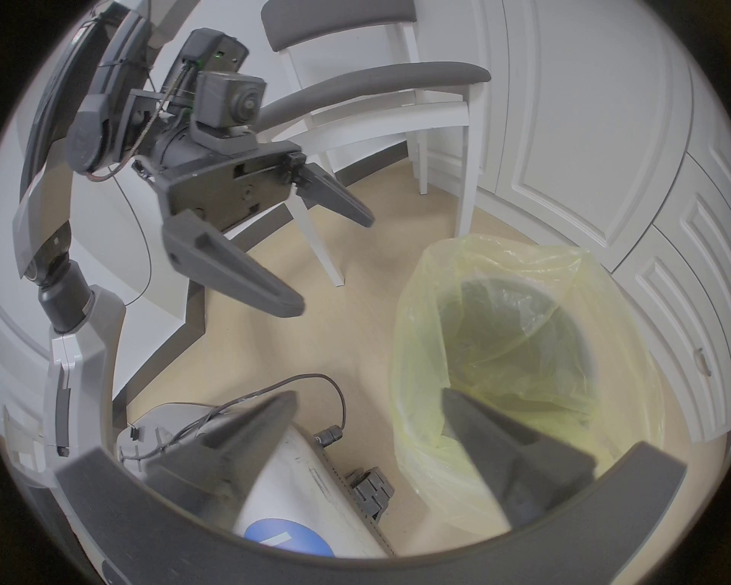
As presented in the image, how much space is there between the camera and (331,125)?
229 millimetres

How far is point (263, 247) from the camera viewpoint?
0.782 meters

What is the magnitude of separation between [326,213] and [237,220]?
74.5 cm

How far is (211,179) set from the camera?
0.076 m

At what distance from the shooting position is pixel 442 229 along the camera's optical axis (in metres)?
0.590

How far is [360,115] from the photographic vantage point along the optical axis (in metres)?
0.223

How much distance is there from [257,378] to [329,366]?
21.8 centimetres

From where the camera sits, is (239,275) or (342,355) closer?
(239,275)

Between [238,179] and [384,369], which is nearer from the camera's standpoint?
[238,179]

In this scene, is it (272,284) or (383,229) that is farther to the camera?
(383,229)

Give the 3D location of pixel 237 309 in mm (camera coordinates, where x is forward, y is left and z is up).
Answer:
(628, 459, -58)

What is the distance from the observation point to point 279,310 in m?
0.077

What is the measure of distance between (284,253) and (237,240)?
10.20 inches

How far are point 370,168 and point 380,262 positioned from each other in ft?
1.945

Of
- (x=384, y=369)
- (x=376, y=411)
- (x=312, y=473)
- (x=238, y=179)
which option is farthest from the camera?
(x=384, y=369)

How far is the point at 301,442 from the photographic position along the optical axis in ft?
0.596

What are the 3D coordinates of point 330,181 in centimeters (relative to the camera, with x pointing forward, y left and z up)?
(13.9, 2.7, 8.5)

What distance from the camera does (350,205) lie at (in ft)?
0.474

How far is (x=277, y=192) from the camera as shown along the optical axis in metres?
0.138

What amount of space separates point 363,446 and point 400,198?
79.4cm

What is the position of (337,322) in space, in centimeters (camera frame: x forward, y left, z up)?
(50.5, 7.4, -7.5)

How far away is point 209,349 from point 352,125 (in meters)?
0.763

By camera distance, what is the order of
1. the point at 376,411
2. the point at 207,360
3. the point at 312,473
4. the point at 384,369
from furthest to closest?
the point at 207,360 → the point at 384,369 → the point at 376,411 → the point at 312,473
